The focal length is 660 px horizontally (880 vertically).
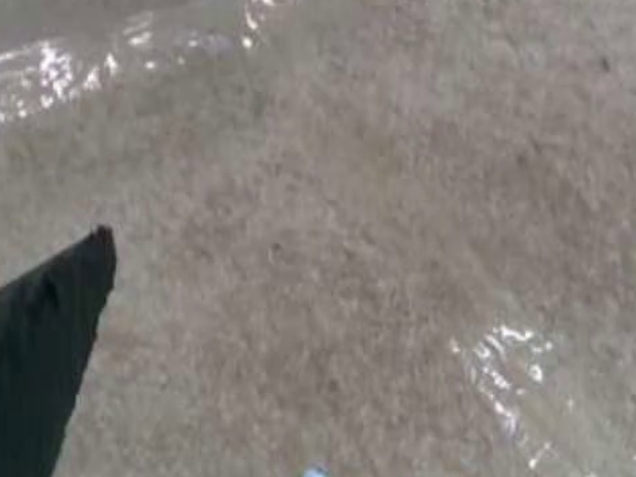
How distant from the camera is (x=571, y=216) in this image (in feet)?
1.063

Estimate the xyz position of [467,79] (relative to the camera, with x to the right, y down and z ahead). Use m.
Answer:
(0.086, -0.068, 0.374)

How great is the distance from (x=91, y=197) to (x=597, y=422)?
0.224 m

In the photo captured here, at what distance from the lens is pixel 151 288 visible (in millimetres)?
268

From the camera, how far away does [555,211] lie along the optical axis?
324mm

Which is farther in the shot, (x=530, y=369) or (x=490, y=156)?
(x=490, y=156)

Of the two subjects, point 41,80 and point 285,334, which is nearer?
point 285,334

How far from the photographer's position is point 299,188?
1.018ft

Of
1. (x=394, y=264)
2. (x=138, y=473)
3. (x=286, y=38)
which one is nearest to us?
(x=138, y=473)

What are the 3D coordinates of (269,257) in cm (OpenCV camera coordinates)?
(-2.1, 0.6, 28.5)

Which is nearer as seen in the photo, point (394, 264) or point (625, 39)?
point (394, 264)

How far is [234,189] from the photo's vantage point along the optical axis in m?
0.304

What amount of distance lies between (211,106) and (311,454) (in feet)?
0.507

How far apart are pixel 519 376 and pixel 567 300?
0.045 meters

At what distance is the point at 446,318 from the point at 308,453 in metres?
0.079

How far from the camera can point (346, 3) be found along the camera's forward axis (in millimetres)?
398

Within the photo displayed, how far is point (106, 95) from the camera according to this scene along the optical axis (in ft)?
1.074

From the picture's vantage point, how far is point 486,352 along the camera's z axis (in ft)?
0.893

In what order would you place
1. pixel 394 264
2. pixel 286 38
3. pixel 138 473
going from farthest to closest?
pixel 286 38 > pixel 394 264 > pixel 138 473

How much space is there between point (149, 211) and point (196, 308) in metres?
0.046

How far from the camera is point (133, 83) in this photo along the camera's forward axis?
335mm

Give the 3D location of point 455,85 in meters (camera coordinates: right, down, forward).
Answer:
(0.078, -0.064, 0.369)
